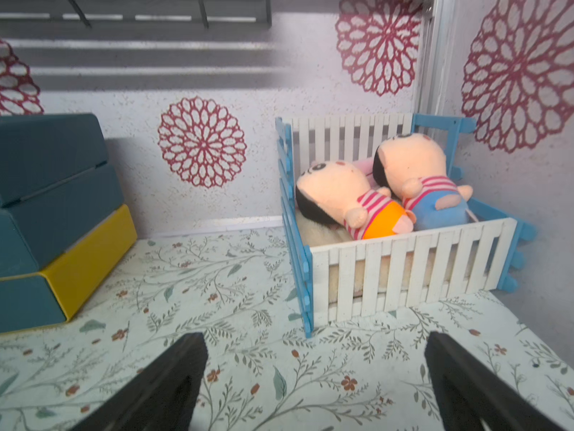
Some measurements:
How far to the left or right of where the gripper is pointing is the yellow slab located at (78, 271)? (in cm) Number only. Positive means right. Answer: -32.5
What's the approach distance from the fingertips to the yellow slab located at (78, 271)? (in cm) Number only. Answer: 19.3
